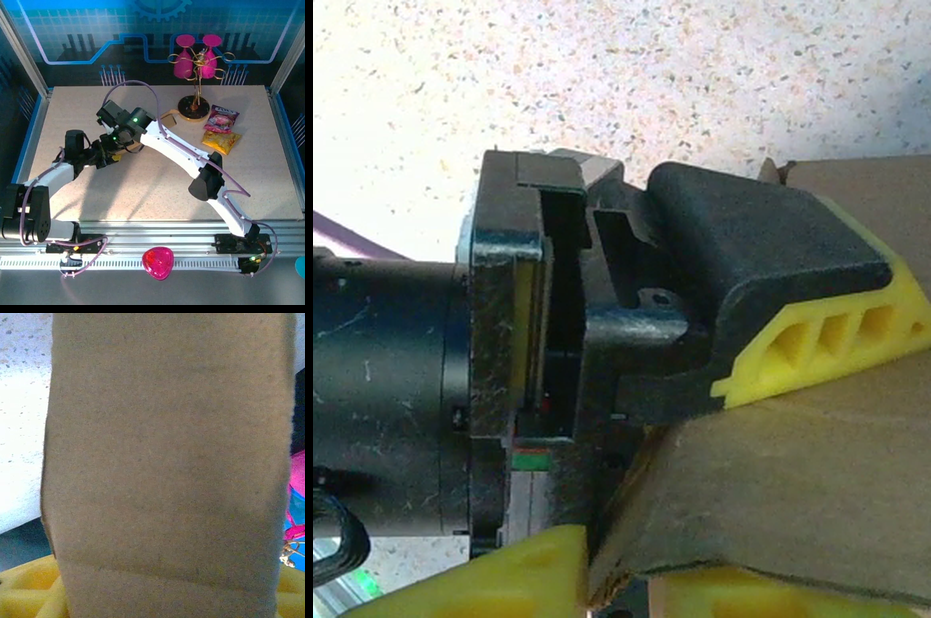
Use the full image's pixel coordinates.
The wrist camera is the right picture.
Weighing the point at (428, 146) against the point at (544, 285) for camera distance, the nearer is the point at (544, 285).
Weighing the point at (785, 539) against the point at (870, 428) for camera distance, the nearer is the point at (785, 539).
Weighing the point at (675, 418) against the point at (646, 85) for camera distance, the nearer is the point at (675, 418).
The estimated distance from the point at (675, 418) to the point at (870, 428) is 3 cm.
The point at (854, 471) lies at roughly 9 cm from the camera.
